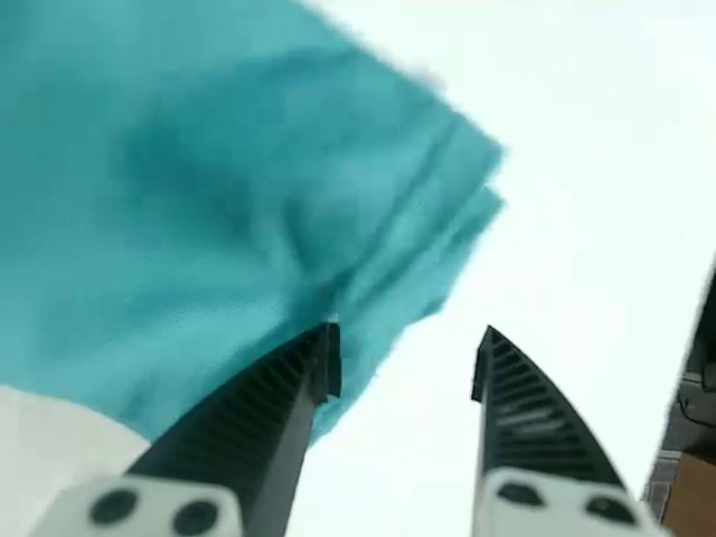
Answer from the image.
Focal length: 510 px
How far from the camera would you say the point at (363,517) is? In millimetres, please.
260 mm
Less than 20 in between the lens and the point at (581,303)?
Yes
